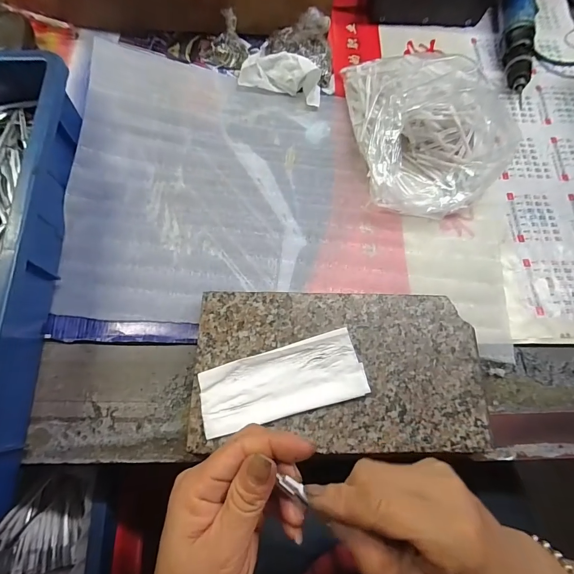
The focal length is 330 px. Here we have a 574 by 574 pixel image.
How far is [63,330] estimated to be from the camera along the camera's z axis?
31.7cm

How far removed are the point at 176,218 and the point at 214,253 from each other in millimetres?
60

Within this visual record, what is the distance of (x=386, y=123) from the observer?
0.332 metres

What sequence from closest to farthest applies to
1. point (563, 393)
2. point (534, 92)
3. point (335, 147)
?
point (563, 393), point (335, 147), point (534, 92)

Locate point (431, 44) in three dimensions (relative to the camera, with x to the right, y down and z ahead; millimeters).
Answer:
(198, -333, 454)

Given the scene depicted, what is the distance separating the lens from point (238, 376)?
27.7cm

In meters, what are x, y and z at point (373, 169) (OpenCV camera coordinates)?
(0.087, -0.119, 0.334)

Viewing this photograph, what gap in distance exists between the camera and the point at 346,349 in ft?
0.914

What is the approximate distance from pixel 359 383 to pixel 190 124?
0.344m

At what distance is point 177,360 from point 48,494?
26.7 cm

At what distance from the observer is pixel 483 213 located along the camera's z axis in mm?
372

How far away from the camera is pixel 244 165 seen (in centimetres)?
38.2

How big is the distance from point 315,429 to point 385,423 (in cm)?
5.8

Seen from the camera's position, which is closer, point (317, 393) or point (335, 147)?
point (317, 393)

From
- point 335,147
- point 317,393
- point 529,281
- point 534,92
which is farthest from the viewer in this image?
point 534,92

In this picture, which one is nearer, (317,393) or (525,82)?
(317,393)

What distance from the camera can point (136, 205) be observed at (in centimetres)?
36.3

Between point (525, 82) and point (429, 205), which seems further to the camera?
point (525, 82)

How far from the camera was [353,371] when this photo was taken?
0.896 feet

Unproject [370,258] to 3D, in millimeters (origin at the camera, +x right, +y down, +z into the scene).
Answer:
(87, -29, 348)

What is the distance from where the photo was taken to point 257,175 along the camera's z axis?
0.378 metres

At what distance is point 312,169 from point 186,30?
0.884 feet

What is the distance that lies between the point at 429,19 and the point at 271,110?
0.268 meters
